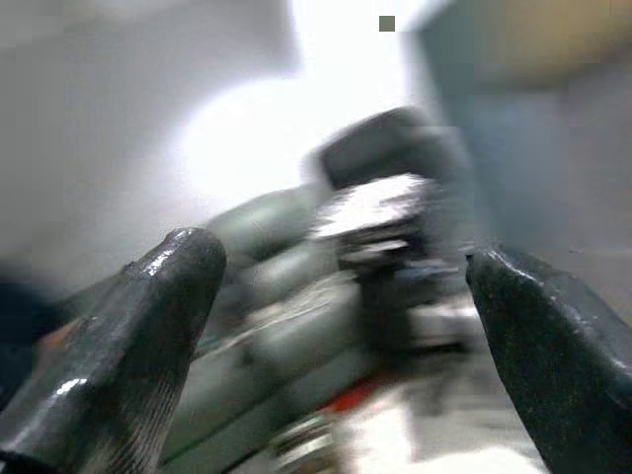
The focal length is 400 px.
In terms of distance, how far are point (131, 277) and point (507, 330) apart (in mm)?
77

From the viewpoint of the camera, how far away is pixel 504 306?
0.276 ft

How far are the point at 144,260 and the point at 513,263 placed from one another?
7.7 centimetres

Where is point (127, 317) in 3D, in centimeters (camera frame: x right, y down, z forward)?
(-3.1, 1.4, 6.5)

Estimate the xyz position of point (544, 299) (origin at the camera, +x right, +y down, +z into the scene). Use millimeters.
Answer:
(41, 12, 71)

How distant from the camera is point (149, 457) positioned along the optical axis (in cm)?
6.5

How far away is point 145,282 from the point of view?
0.072m

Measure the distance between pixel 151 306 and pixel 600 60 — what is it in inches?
44.61

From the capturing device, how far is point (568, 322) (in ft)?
0.215

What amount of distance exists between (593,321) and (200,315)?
0.070 meters

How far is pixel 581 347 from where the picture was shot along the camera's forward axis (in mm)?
62

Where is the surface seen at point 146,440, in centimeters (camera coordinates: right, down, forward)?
(-2.7, 3.4, 6.4)

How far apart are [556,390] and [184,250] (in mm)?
75

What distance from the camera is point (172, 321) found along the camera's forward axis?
0.071m

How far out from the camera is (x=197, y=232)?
9.7 cm

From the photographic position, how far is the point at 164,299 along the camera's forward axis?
0.230 feet

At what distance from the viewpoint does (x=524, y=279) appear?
0.077 metres
